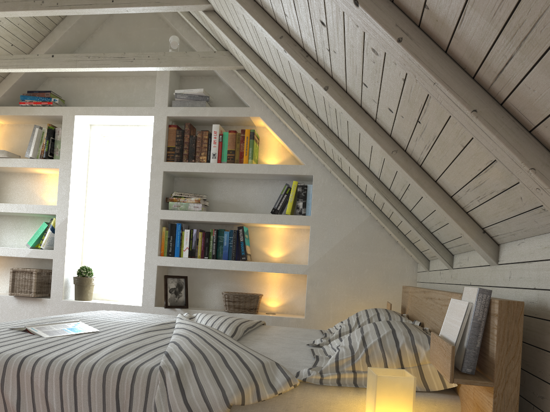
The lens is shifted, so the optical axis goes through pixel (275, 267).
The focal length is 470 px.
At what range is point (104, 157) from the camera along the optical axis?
12.0 ft

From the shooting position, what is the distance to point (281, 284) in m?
3.31

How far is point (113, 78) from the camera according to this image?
3557 mm

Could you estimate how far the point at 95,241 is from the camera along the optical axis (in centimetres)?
363

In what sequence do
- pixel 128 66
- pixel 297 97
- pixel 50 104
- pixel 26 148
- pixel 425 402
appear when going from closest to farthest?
pixel 425 402 < pixel 297 97 < pixel 128 66 < pixel 50 104 < pixel 26 148

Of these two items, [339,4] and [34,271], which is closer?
[339,4]

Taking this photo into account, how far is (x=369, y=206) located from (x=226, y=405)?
1667 millimetres

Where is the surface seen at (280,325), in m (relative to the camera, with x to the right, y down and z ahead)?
(0.03, 0.38, 3.10)

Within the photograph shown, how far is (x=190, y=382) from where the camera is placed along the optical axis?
122cm

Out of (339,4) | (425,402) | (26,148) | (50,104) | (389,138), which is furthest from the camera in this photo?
(26,148)

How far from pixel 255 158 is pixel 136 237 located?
1.15 metres

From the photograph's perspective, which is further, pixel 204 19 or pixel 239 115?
pixel 239 115

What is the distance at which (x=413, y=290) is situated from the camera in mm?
2252

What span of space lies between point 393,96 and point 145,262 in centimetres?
249

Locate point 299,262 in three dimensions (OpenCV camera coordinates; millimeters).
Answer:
(170, -37, 3294)

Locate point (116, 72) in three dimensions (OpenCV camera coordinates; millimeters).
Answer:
(-1160, -1429, 3463)

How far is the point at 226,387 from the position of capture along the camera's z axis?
1.19 meters

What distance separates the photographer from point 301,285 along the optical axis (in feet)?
10.8

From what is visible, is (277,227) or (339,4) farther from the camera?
(277,227)

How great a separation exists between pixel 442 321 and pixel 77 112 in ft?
9.80

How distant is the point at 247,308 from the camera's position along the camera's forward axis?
3.15 m

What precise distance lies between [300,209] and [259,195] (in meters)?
0.38

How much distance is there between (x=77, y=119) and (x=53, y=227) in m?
0.80
